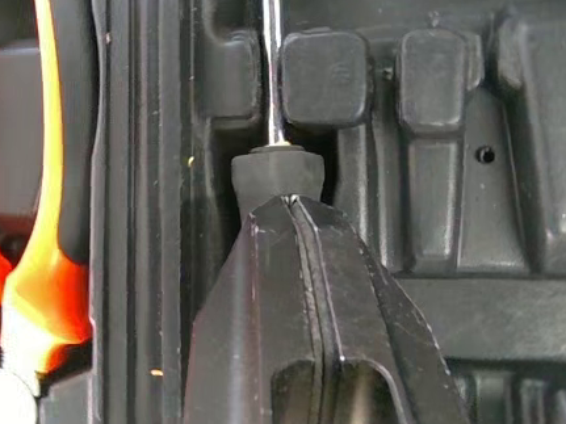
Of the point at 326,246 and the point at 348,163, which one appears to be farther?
the point at 348,163

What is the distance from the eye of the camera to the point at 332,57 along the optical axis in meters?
0.104

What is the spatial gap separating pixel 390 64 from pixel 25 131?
85 mm

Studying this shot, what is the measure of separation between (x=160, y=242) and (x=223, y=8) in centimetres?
5.2

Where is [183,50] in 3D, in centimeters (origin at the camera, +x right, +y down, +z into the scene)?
(-2.0, -3.3, 10.4)

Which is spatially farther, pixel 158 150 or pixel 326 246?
pixel 158 150

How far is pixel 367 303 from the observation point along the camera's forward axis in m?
0.068

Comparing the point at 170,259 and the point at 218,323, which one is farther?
the point at 170,259

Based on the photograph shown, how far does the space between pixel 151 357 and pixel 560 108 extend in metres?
0.090

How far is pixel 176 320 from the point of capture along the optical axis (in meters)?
0.102

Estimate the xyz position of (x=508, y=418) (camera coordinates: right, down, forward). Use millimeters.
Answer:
(44, 40, 105)

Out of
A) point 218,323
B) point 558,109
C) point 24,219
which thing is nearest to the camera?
point 218,323

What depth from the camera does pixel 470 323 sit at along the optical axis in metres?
0.109

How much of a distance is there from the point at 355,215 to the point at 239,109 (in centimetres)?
3.2

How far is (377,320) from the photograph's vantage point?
6.6cm

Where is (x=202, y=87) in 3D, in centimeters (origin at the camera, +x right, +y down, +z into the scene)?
(-1.7, -2.6, 10.7)

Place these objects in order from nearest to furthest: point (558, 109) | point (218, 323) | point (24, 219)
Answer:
1. point (218, 323)
2. point (558, 109)
3. point (24, 219)

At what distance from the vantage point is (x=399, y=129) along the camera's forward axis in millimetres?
104

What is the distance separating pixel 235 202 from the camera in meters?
0.110

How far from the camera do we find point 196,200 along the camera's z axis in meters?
0.105

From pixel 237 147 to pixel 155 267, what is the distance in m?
0.030

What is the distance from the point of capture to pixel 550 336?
107 millimetres
